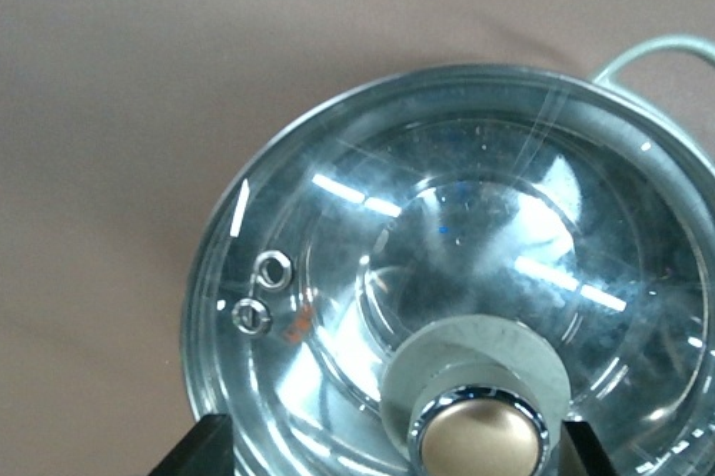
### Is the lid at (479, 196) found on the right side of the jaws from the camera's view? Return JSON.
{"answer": true}

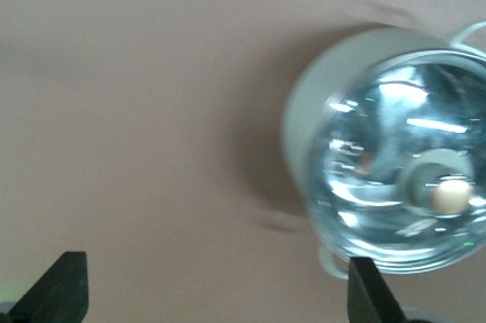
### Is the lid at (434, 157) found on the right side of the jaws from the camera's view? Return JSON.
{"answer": true}

